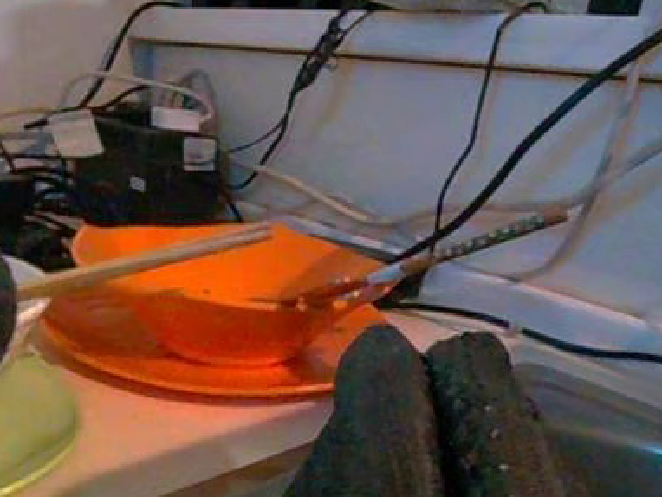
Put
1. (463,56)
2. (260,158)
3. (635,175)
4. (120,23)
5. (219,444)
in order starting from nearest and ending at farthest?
(219,444) < (635,175) < (463,56) < (260,158) < (120,23)

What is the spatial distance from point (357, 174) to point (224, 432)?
0.337 m

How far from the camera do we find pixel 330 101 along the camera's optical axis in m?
0.655

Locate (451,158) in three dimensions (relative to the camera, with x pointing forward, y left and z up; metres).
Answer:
(0.551, -0.095, 0.070)

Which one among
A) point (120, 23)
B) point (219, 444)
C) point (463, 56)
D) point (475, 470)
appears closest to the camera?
point (475, 470)

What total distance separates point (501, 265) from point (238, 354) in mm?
234

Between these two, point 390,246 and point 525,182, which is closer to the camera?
point 525,182

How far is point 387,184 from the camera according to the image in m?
0.599

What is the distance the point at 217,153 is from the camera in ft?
2.421

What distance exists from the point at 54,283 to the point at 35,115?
1.946ft

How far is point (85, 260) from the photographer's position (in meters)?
0.403

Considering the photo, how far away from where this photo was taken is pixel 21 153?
0.806 m

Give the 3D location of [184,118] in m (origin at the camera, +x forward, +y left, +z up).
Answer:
(0.723, 0.146, 0.129)

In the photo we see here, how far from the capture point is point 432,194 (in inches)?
22.16

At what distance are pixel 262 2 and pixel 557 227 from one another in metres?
0.459

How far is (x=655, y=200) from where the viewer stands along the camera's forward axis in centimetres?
44.0

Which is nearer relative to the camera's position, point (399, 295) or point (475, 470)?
point (475, 470)

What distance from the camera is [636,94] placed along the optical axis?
44.3 cm

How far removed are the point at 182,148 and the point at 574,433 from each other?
1.569ft

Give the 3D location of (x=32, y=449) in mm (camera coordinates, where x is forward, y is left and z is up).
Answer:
(278, 118, -80)

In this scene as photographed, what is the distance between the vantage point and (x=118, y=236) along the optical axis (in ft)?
1.495

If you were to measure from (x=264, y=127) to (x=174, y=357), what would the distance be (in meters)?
0.378

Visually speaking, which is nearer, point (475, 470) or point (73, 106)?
point (475, 470)
